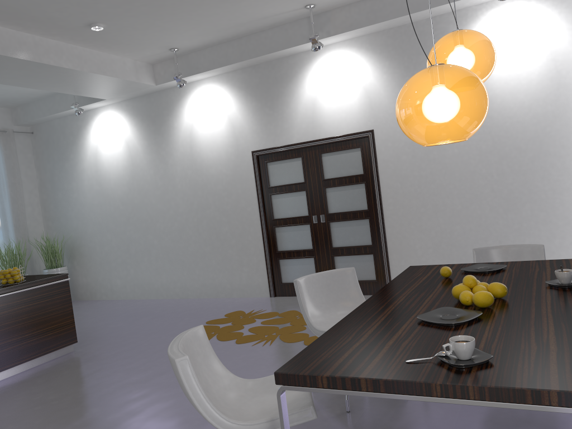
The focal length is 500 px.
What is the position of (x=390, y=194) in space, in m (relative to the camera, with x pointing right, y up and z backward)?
(1.28, 0.24, -6.05)

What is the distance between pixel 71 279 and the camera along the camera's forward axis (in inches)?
348

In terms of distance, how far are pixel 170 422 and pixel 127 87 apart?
17.0ft

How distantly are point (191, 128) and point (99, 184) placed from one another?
6.94 ft

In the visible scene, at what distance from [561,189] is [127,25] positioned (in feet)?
16.5

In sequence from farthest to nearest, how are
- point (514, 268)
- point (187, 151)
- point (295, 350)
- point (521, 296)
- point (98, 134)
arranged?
point (98, 134), point (187, 151), point (295, 350), point (514, 268), point (521, 296)

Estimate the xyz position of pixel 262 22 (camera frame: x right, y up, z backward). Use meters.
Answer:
(-0.29, 2.32, -5.99)

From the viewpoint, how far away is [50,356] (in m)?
5.15

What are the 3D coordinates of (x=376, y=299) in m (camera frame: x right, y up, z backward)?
(0.49, -0.46, -2.65)

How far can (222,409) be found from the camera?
2.16m

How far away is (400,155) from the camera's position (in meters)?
5.95

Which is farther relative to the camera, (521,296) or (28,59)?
(28,59)

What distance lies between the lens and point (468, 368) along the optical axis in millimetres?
1565

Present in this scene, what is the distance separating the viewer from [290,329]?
5.15 metres

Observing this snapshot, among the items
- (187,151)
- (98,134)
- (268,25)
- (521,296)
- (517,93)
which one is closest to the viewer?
(521,296)

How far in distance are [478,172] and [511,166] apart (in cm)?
34

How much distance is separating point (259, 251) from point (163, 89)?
112 inches

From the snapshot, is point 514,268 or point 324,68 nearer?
point 514,268

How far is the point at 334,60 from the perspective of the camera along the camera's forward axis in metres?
6.21

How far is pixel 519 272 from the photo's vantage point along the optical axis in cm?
287

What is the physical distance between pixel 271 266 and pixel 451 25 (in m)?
3.77

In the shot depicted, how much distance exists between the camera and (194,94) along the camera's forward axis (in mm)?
7237

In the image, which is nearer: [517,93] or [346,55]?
[517,93]
